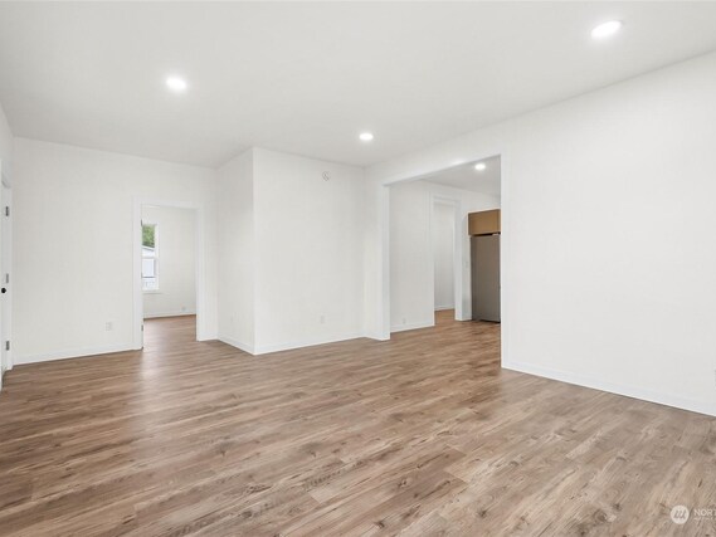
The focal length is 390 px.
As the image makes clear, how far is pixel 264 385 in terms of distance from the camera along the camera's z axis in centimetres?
360

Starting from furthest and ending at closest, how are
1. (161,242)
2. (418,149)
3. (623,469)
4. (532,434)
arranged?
(161,242) → (418,149) → (532,434) → (623,469)

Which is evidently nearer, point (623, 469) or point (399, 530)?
point (399, 530)

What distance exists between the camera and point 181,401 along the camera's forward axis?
125 inches

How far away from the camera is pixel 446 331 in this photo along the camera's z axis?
6.50 m

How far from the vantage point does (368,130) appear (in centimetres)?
435

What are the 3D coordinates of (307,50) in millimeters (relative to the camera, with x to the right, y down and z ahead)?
(-356, -1544, 2736)

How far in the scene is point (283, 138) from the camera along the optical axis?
4.61 meters

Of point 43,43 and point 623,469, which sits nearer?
point 623,469

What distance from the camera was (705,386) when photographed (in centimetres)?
281

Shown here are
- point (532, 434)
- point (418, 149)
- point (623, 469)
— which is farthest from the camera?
point (418, 149)

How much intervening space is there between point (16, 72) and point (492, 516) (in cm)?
436

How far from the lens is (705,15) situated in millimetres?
2355

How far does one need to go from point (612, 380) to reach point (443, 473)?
7.04ft

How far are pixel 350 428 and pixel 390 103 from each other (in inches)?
113

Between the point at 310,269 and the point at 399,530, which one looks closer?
the point at 399,530

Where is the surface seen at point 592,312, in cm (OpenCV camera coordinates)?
(209, 39, 342)

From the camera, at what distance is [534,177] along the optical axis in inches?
151

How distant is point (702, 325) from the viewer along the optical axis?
282cm

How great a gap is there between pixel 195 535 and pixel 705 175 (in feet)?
12.6

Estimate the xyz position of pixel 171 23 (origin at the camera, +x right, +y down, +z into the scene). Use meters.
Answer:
(-1.16, -1.53, 2.41)

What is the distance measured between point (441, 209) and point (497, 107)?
6285 millimetres

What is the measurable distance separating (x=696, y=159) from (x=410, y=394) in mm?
2834
